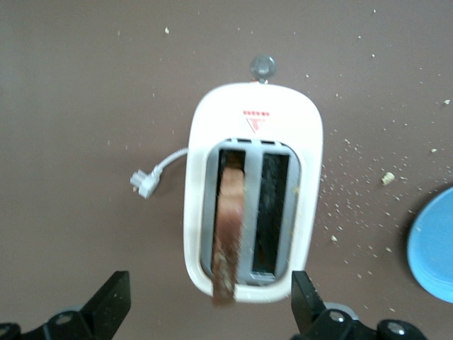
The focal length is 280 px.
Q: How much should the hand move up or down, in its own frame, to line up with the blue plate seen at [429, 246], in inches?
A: Down 2.9 inches
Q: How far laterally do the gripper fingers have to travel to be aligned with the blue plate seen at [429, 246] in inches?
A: Right 12.6 inches
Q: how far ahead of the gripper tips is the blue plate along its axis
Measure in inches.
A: 9.9 inches
